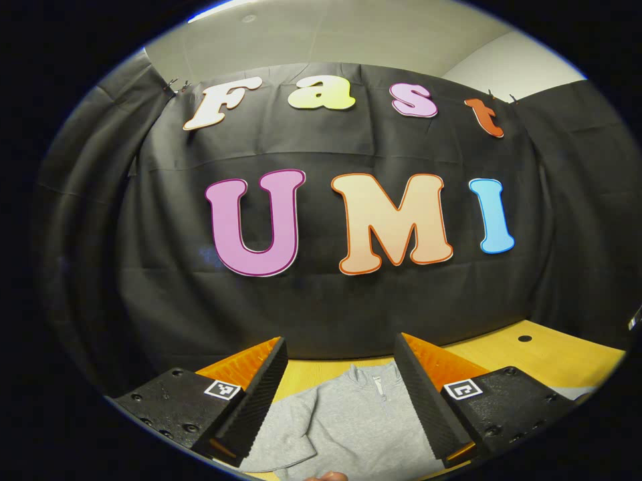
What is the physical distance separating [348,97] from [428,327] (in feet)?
3.004

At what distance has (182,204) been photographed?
1.871 feet

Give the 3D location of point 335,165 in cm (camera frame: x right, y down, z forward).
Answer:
(3.7, -24.3, 57.4)

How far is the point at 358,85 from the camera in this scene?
2.008 feet

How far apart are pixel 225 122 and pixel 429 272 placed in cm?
87.0

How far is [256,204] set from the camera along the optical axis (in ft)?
1.861

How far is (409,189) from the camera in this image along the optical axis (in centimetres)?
55.2

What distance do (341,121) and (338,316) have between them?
680mm

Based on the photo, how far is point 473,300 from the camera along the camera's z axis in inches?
19.22

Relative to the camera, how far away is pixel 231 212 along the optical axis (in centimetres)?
56.2

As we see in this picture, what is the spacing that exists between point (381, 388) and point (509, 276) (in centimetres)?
56.9

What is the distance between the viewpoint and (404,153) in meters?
0.581

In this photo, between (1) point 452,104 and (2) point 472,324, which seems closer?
(2) point 472,324

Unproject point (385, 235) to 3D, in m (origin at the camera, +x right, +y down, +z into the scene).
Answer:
(0.168, -0.015, 0.540)

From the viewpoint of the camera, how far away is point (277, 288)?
0.548 metres

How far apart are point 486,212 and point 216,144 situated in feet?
3.005

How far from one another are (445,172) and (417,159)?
0.328 feet

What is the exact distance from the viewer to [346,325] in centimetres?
54.1

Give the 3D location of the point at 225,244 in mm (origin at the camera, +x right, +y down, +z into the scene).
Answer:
(-269, 13, 557)
